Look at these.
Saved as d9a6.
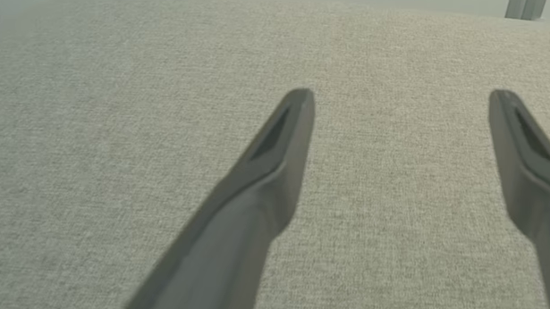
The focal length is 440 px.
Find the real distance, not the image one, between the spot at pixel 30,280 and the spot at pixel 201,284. around 17.6 cm
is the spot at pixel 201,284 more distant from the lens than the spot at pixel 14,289 no
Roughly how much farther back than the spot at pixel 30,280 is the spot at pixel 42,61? around 12.6 cm
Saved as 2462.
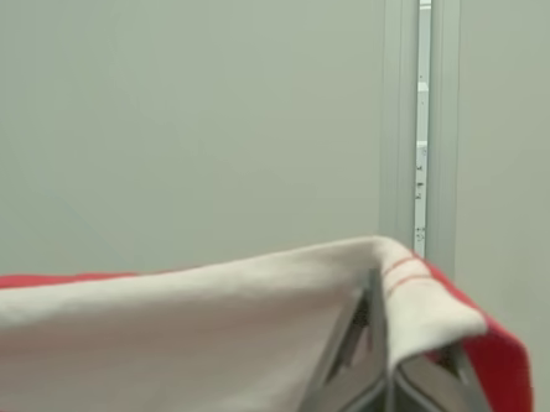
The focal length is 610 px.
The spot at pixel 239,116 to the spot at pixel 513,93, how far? around 24.4 cm
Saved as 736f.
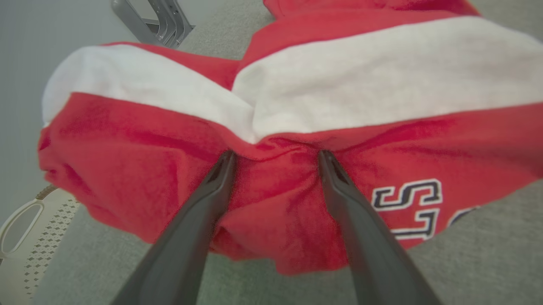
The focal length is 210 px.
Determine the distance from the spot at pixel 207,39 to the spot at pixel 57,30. around 39.3 cm
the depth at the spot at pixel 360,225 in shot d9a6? around 22.3 cm
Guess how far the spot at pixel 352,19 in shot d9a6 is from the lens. around 39.0 cm
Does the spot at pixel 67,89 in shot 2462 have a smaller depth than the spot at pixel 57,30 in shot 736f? no
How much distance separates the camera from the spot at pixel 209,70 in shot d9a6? around 32.5 cm
